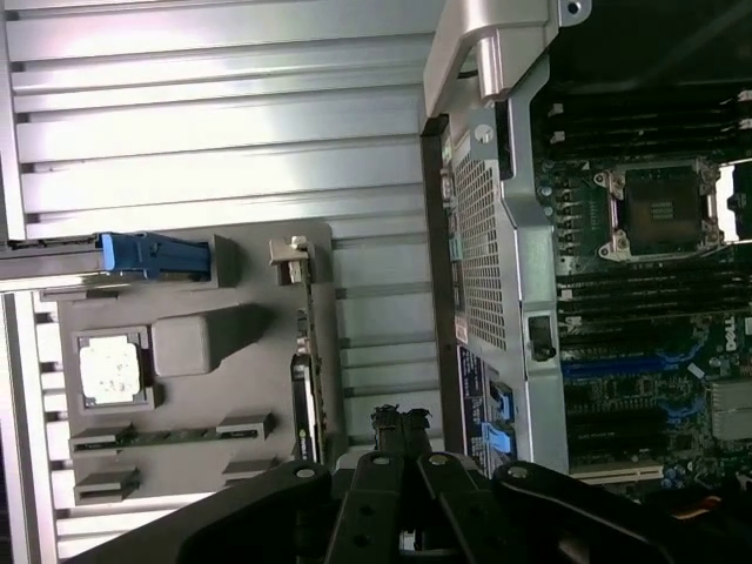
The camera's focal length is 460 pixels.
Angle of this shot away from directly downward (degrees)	1
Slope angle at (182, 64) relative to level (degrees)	0
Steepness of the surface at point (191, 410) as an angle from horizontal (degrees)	3
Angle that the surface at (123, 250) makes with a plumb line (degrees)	12
